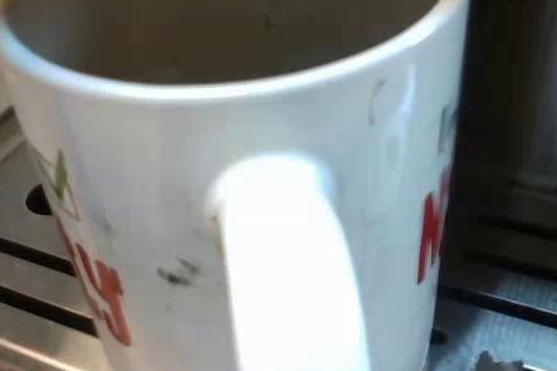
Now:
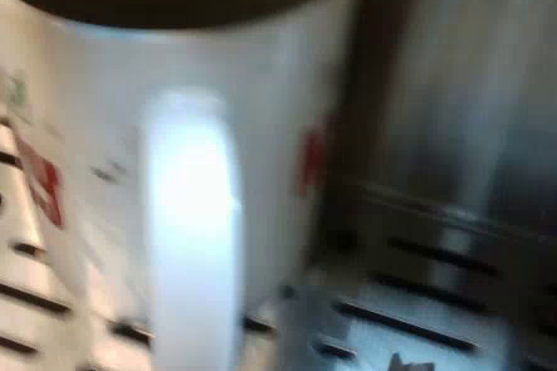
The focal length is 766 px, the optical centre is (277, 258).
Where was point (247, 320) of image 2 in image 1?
hidden
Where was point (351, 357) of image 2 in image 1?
[449, 341]
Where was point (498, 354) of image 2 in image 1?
out of view
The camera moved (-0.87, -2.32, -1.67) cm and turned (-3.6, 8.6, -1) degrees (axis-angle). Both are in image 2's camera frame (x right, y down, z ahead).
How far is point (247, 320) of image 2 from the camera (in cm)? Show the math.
Match in image 1: hidden, so can't triangulate
Estimated depth ≈ 27.8 cm
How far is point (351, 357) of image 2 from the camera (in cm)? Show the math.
Match in image 1: (449, 341)
Lens distortion: small
Without the rotation = (449, 341) rotated by (3.6, -8.6, 1) degrees = (330, 293)
Parallax in y = 293 − 357 = -64 px
Pixels from centre = 293 − 258 = 35 px
Depth = (focal length × move down − pixels from centre × move ahead) ÷ parallax = (766 × (-2.32) − 35 × (-1.67)) ÷ (-64) = (-1777.12 − (-58.45)) ÷ (-64) = -1718.67 ÷ (-64) = 26.9 cm
